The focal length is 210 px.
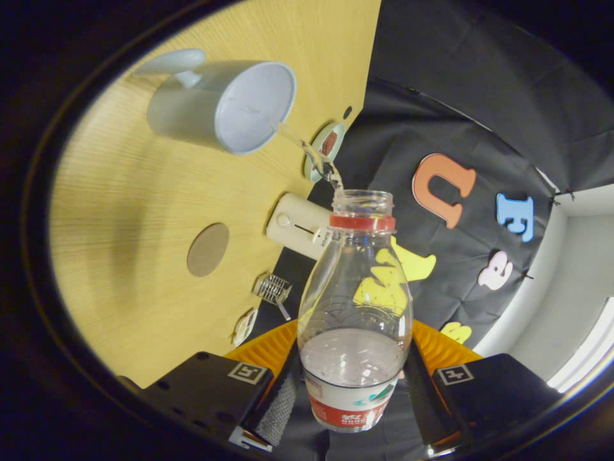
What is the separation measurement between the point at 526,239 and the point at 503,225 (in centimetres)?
26.2

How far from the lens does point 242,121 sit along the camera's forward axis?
3.54 inches

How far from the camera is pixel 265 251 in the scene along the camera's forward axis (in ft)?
1.922

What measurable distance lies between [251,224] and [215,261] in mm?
117

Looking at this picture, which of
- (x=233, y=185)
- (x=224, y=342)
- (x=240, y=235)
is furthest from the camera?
(x=224, y=342)

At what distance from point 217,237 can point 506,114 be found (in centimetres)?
118.7

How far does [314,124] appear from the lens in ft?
1.316

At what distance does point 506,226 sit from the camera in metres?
0.702

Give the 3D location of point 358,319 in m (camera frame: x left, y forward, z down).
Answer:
(-0.021, 0.083, 0.045)

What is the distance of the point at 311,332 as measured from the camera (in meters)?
0.091

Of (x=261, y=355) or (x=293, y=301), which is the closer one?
(x=261, y=355)

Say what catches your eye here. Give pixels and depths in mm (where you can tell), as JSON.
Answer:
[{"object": "clear plastic bottle", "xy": [354, 301]}, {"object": "flat round brown coaster", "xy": [208, 250], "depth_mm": 281}, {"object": "pale blue-grey cup", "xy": [227, 105], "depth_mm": 72}, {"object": "thin clear stream", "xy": [307, 151]}, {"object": "cream rounded-edge block", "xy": [291, 225], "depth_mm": 439}]

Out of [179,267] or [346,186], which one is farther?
[346,186]

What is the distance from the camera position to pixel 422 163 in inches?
28.35

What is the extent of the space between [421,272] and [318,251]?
0.592 m

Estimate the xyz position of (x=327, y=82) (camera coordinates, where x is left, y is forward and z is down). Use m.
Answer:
(-0.015, 0.297, -0.316)

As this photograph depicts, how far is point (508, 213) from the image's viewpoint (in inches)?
27.22

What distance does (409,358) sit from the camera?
80 mm
